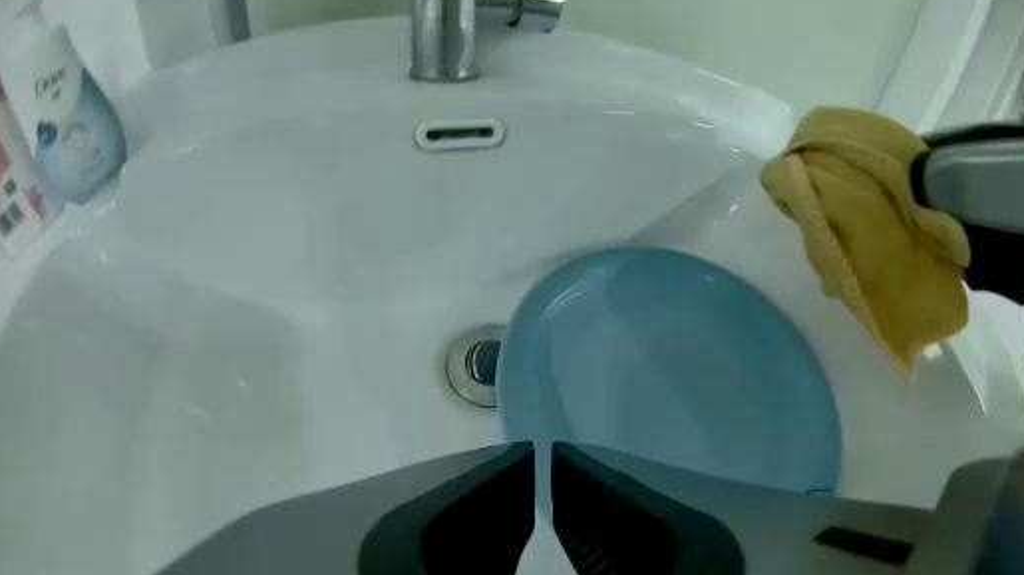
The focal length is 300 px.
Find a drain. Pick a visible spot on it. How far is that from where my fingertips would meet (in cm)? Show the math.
Where the fingertips would meet: at (563, 431), depth ≈ 11.0 cm
Drain: at (474, 353), depth ≈ 20.5 cm
Forward = object depth − fingertip depth = 20.5 − 11.0 = 9.5 cm
Right of the fingertips ≈ -5.6 cm
Down from the fingertips ≈ -1.1 cm
Distance = √(forward² + right² + down²) = √(9.5² + (-5.6)² + (-1.1)²) = 11.1 cm
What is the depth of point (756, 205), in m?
0.266
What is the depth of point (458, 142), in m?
0.170
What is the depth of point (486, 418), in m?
0.182
